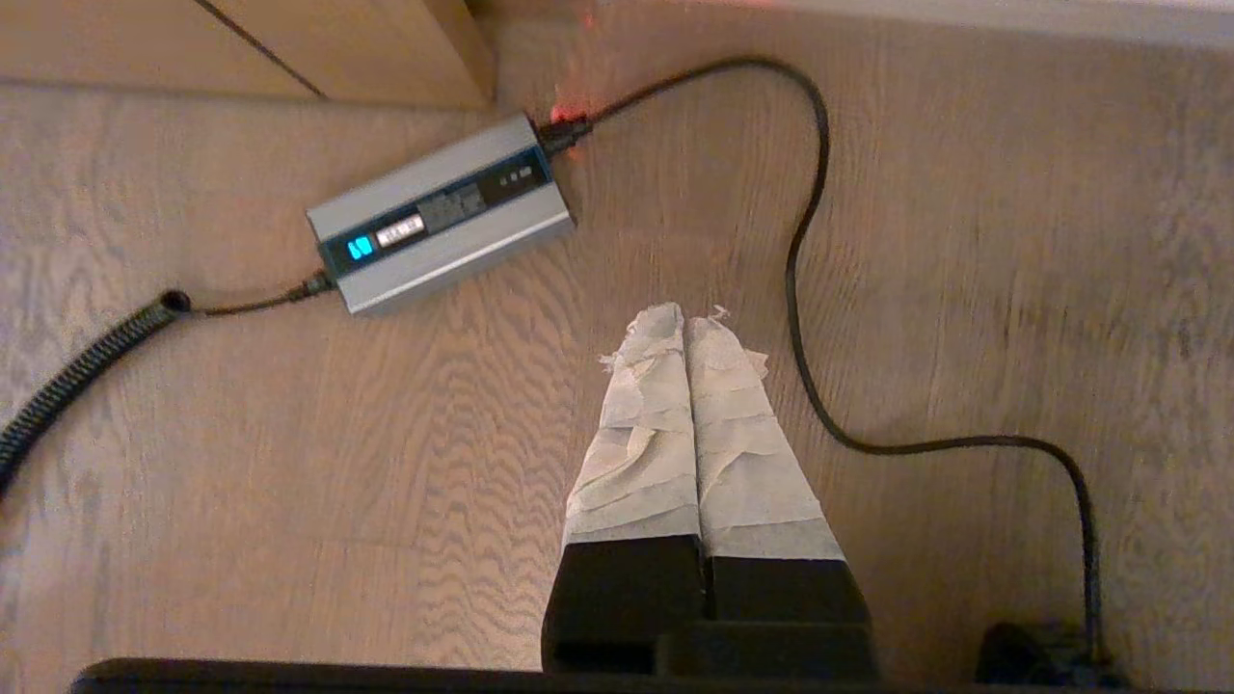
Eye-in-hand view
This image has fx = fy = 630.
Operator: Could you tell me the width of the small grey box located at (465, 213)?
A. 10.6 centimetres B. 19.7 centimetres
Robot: A
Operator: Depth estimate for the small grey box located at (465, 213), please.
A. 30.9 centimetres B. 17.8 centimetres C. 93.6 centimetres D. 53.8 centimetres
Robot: D
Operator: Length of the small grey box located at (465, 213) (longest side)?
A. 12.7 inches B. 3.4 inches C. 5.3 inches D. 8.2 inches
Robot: D
